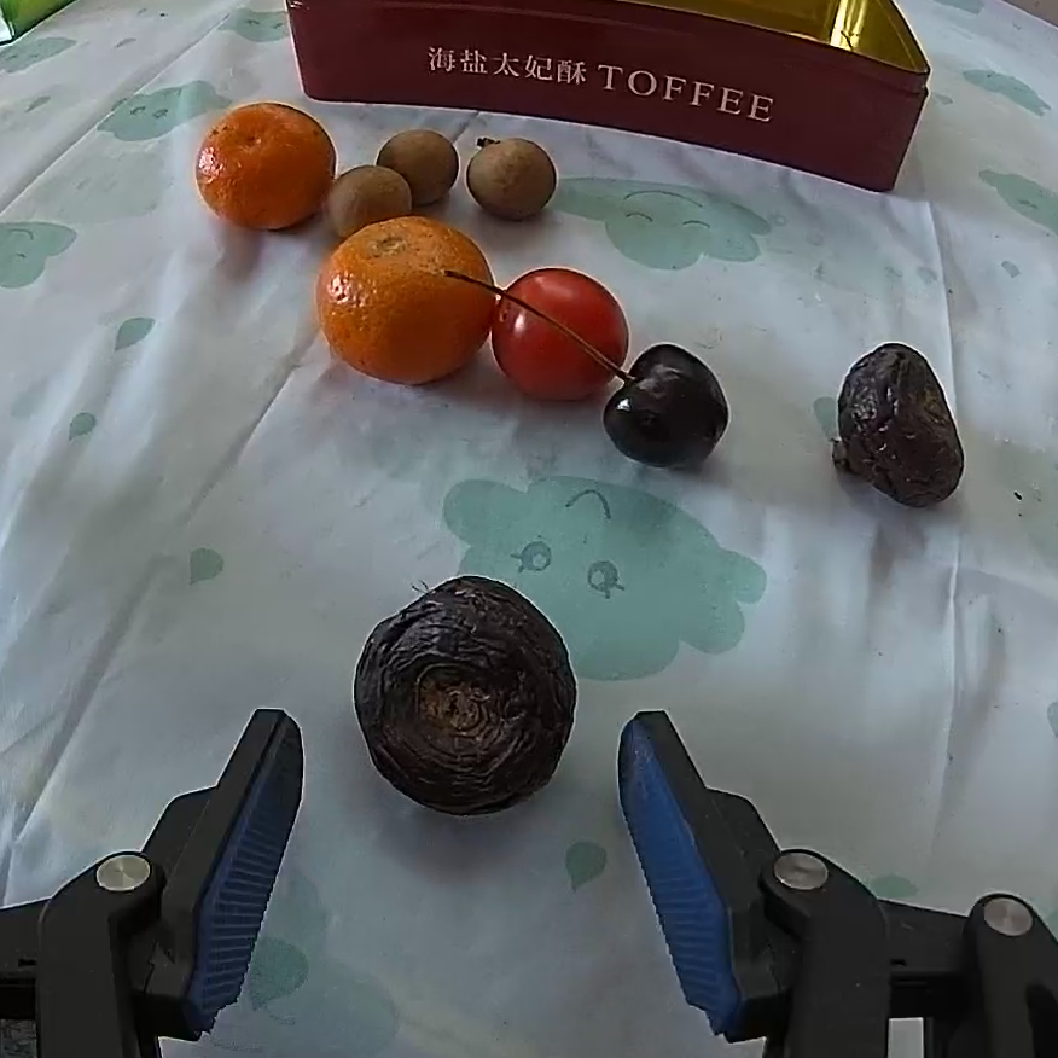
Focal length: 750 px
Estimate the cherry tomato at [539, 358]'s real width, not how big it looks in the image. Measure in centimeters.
Best guess: 3.0 cm.
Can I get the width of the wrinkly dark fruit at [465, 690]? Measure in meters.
I'd say 0.037 m.
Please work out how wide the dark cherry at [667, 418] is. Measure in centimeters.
Roughly 2.4 cm.
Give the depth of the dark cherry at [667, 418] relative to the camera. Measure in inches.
Looks like 5.8 in.
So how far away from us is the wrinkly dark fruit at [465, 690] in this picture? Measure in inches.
Roughly 4.6 in.
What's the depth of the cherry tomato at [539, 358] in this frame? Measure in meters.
Looks like 0.157 m.
